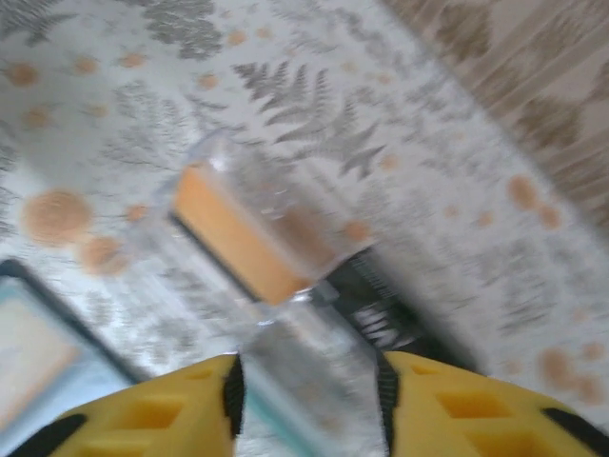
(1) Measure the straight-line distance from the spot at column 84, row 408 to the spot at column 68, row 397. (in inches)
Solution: I get 7.9 in.
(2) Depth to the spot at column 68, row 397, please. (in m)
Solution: Approximately 0.221 m.
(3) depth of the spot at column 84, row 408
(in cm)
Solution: Approximately 6.5 cm.
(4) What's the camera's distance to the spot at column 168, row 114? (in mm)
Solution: Looks like 303 mm.
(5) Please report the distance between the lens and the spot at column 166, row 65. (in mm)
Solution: Somewhere near 315 mm.
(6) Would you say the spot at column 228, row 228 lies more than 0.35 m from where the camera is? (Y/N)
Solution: N
